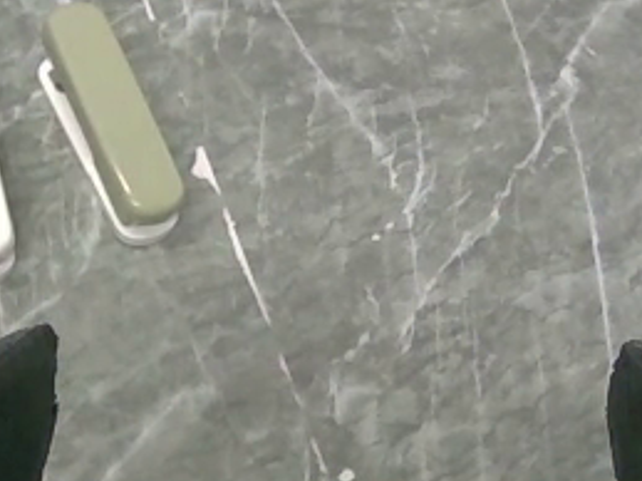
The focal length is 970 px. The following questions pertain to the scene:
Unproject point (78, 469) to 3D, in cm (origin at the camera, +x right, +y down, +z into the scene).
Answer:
(-9.7, 9.2, 39.3)

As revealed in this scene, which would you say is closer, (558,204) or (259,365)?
(259,365)

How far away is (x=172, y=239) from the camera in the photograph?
1.485ft

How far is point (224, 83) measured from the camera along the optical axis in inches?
19.76

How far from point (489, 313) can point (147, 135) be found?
0.187 metres

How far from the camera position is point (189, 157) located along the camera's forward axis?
476 mm

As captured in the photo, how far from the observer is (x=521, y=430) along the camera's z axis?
1.491ft

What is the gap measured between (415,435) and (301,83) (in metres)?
0.195

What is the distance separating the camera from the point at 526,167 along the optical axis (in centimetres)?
53.0

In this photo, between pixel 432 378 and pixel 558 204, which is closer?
pixel 432 378

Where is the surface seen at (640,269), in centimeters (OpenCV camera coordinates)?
(17.4, 1.6, 51.9)

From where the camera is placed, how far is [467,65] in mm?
555

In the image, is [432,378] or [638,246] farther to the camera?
[638,246]

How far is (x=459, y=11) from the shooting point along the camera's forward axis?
573 mm

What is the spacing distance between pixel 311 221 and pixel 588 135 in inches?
7.30

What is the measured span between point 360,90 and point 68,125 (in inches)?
6.17

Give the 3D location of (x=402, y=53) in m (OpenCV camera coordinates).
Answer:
(0.047, -0.105, 0.545)

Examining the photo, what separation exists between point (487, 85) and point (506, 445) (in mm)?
211

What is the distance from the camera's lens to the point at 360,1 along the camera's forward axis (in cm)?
55.5

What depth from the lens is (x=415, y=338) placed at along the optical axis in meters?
0.462

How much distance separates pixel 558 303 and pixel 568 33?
7.43 inches
